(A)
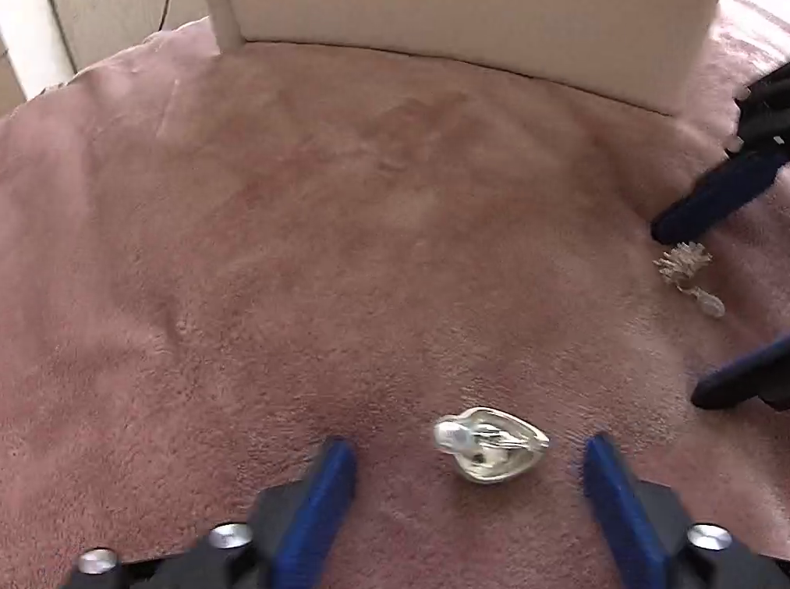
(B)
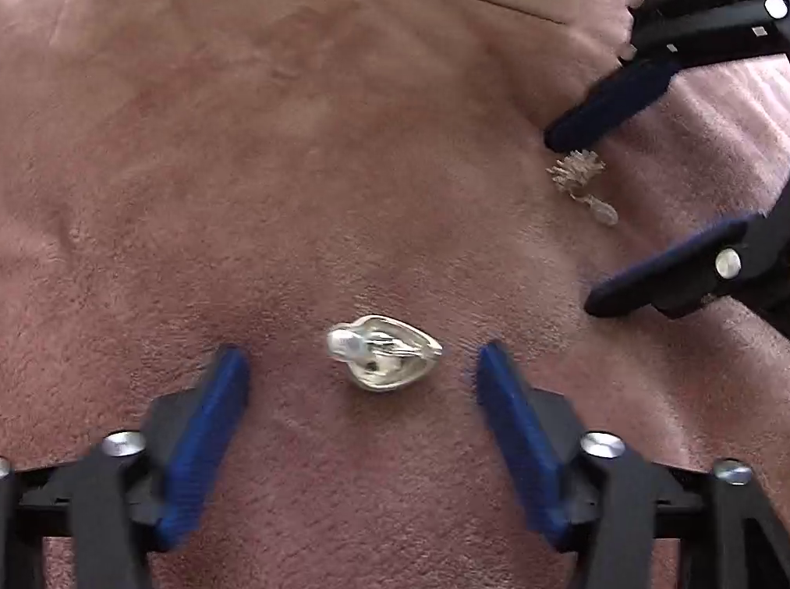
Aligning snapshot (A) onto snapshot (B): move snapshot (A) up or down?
Up.

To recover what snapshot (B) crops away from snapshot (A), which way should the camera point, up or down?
Up.

